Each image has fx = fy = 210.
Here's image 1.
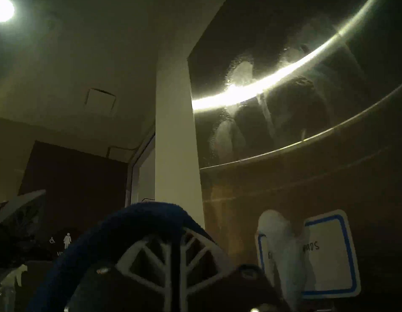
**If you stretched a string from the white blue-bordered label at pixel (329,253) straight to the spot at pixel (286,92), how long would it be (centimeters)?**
15 centimeters

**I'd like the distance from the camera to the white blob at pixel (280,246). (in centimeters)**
17 centimeters

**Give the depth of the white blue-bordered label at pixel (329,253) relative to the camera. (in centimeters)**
14 centimeters

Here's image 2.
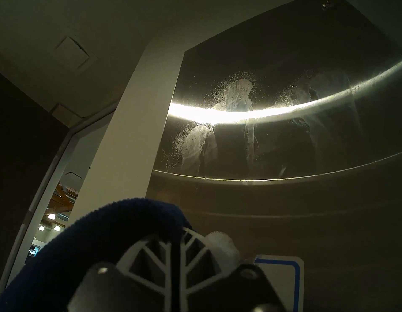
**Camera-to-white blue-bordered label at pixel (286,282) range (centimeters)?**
13 centimeters

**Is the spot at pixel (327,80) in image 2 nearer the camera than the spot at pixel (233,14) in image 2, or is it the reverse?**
the spot at pixel (327,80) in image 2

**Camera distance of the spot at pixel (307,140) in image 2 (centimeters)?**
18 centimeters

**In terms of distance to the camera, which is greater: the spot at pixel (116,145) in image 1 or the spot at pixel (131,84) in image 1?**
the spot at pixel (116,145) in image 1

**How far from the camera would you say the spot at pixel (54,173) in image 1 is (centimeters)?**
158 centimeters

